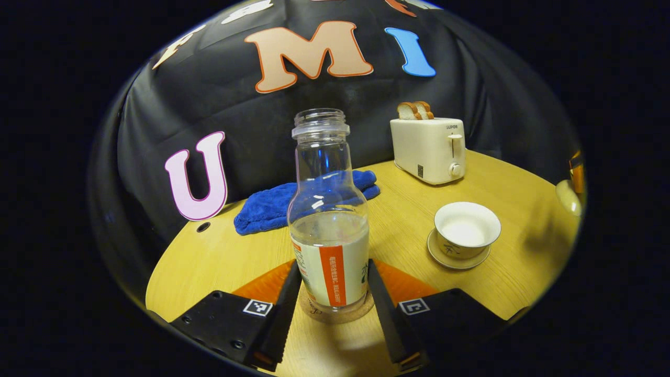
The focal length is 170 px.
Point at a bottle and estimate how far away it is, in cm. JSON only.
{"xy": [326, 215], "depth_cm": 9.6}
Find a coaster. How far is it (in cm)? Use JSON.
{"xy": [450, 262], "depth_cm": 14.5}
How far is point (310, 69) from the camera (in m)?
0.353
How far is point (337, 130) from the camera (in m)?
0.095
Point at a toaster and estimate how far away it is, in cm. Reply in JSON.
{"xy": [429, 139], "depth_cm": 28.9}
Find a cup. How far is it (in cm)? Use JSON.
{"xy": [466, 221], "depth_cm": 16.2}
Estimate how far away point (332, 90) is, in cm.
40.5
